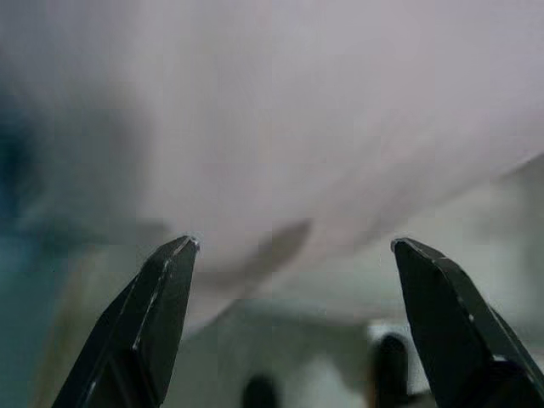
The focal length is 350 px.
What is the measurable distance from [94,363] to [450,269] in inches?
3.20

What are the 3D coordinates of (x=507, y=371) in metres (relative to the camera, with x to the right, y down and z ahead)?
(0.044, 0.032, 0.065)

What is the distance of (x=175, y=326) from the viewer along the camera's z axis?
3.52 inches

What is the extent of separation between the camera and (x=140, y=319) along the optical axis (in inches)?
2.85

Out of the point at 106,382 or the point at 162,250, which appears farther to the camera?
the point at 162,250

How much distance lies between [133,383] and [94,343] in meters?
0.012

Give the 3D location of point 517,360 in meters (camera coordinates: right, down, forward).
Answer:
(0.046, 0.030, 0.064)

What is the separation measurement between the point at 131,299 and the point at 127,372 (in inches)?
0.59

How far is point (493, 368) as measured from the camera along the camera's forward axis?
6.7cm

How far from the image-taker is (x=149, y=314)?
0.074 meters

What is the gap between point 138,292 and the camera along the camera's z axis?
78 mm

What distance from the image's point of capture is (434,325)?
86mm

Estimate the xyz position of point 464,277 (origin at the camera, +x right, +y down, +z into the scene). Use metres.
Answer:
(0.046, 0.018, 0.083)

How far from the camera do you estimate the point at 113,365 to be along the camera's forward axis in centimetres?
6.6

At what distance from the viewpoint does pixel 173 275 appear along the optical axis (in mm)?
88

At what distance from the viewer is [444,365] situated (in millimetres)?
80
